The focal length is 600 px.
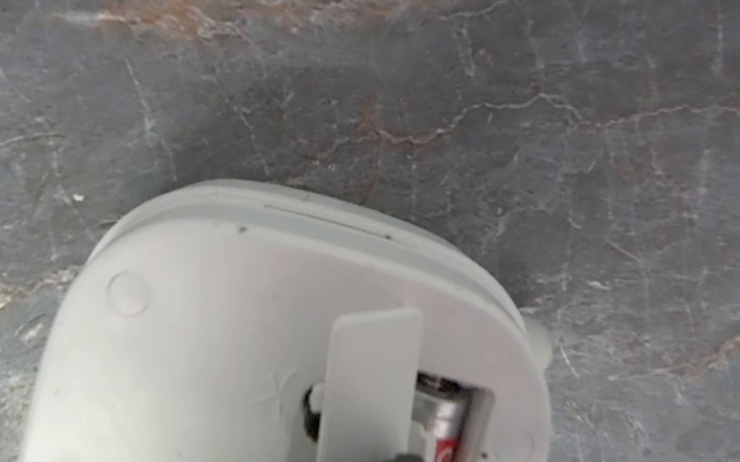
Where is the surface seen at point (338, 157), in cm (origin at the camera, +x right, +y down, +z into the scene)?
(-0.7, -1.6, 13.4)

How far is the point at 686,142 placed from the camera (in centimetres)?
13.9

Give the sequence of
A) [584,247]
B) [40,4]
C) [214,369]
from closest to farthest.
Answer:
[214,369] < [40,4] < [584,247]

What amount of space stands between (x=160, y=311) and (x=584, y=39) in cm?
10.3

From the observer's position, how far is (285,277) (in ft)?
0.298

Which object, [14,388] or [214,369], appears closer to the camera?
[214,369]

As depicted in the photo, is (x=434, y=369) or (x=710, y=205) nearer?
(x=434, y=369)

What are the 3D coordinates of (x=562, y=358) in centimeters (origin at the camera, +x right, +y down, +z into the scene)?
(4.5, 2.7, 14.8)

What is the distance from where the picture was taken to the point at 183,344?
92mm

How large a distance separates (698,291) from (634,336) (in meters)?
0.018

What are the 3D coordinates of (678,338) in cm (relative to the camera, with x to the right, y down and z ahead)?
(7.3, 2.3, 14.9)

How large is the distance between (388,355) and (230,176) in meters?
0.061

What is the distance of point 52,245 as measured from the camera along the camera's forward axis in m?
0.133

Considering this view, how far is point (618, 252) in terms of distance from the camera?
0.143 meters

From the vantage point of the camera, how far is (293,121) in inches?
5.16

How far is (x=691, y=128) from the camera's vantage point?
139 mm

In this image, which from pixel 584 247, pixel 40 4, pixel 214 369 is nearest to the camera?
pixel 214 369

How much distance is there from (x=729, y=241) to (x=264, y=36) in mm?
116

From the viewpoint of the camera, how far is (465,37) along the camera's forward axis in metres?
0.130

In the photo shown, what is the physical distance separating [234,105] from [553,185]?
7.4cm

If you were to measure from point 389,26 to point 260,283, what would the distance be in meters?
0.065

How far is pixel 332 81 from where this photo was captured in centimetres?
13.0
